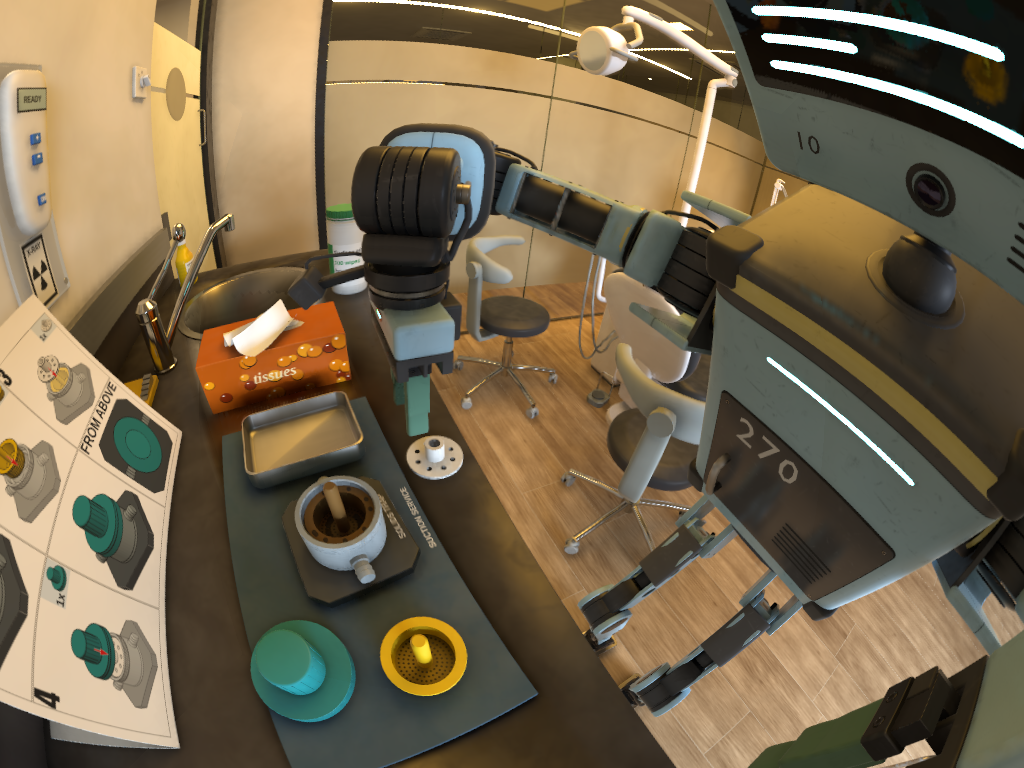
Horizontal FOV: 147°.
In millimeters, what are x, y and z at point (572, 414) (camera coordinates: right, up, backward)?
(304, -153, -1989)

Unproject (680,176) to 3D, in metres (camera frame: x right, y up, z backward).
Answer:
(1.248, 1.536, -2.500)

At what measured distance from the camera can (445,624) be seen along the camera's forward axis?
287mm

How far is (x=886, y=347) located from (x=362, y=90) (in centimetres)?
201.4

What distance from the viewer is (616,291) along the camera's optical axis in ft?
4.734

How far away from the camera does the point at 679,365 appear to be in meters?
1.309

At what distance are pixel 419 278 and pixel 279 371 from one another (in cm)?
35.8

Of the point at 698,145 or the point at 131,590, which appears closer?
the point at 131,590

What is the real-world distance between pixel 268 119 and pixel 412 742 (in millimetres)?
2037

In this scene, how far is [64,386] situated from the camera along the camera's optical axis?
243 mm

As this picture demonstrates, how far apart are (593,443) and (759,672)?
1.248m

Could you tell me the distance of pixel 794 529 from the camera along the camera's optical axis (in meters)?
0.372

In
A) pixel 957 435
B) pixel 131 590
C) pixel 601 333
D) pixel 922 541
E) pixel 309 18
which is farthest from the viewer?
pixel 601 333

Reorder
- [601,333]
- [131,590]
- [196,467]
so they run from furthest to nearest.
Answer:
1. [601,333]
2. [196,467]
3. [131,590]

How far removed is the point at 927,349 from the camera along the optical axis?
0.539 feet

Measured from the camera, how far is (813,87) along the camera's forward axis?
0.511 ft

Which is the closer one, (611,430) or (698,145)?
(611,430)

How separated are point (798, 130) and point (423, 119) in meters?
1.893

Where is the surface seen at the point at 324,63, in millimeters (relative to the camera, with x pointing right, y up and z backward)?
(-818, 1399, -1208)

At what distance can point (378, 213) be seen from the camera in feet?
0.811

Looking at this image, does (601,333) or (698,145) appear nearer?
(698,145)

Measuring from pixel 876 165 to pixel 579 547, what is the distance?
1431 mm

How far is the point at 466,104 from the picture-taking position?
1.645 meters
